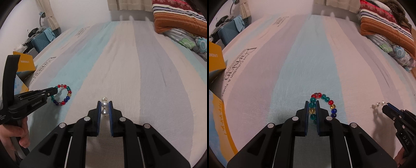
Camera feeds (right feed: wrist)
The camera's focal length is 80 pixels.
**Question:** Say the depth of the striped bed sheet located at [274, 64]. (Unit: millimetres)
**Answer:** approximately 201 mm

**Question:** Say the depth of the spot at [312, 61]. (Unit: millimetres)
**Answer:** approximately 215 mm

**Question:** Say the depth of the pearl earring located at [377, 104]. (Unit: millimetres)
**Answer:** approximately 156 mm

